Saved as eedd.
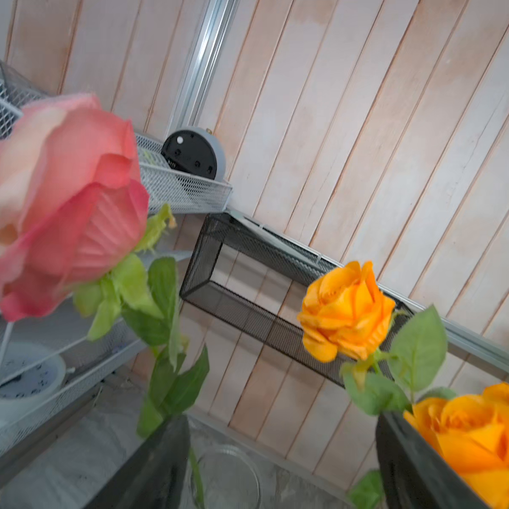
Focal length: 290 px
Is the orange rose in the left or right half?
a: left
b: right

b

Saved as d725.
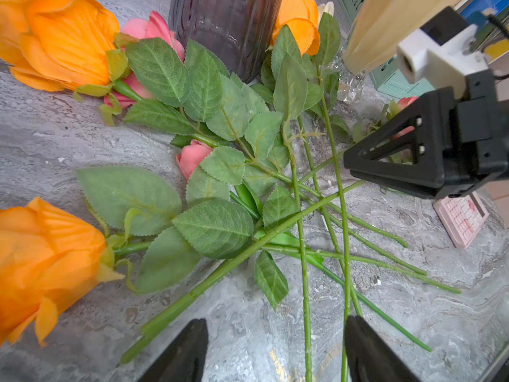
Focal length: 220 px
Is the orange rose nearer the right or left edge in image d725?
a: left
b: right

a

